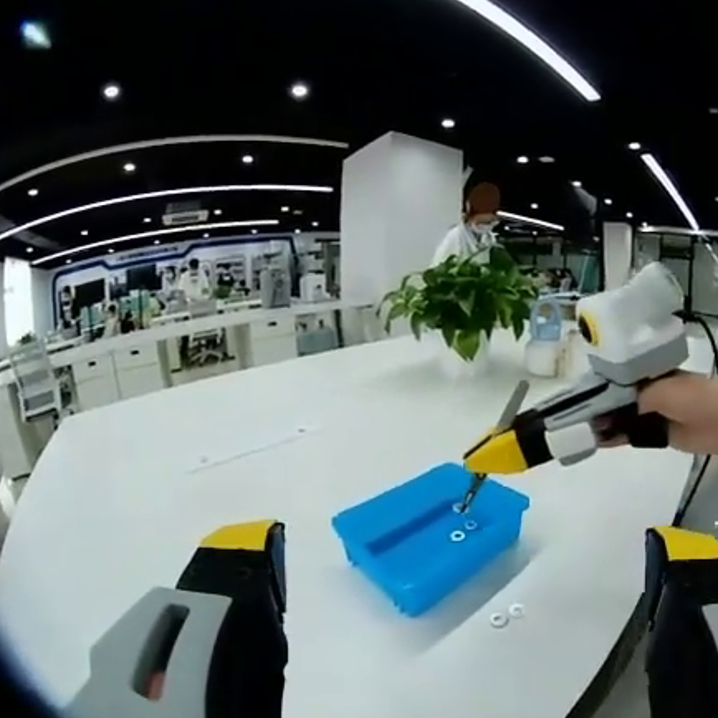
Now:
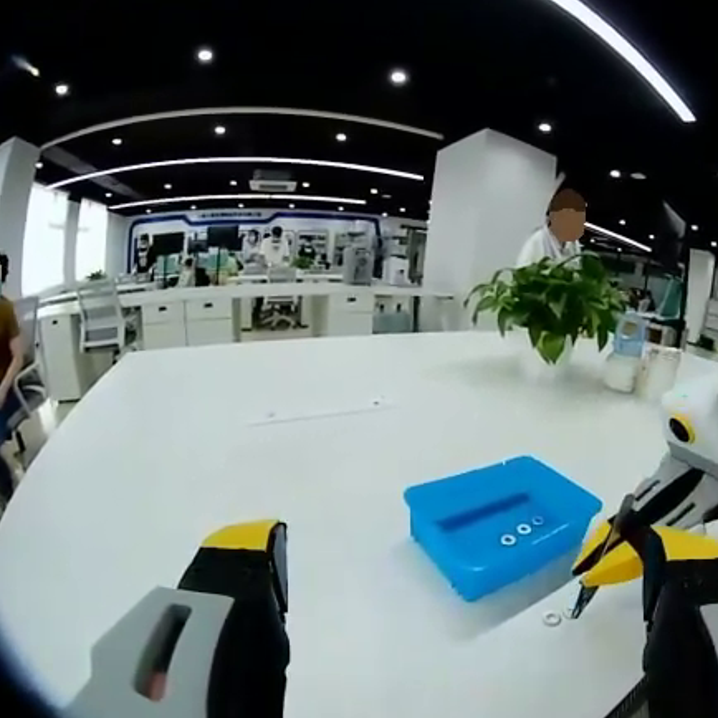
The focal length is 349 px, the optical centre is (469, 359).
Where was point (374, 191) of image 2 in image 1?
[285, 208]
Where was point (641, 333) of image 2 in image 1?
[557, 315]
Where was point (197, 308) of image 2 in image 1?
[125, 357]
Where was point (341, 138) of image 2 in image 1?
[248, 159]
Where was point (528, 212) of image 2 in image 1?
[440, 209]
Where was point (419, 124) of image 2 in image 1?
[323, 136]
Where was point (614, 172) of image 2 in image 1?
[522, 159]
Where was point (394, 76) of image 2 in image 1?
[295, 91]
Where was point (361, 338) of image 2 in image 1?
[287, 362]
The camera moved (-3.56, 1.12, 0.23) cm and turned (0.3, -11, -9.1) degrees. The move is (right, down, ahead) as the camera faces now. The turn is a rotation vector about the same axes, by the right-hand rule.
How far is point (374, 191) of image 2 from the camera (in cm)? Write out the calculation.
Same point in image 1: (285, 208)
Lens distortion: too large to triangulate
Estimated depth ≈ 517.9 cm
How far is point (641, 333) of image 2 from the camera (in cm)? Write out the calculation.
Same point in image 1: (557, 315)
Lens distortion: too large to triangulate
Estimated depth ≈ 80.9 cm
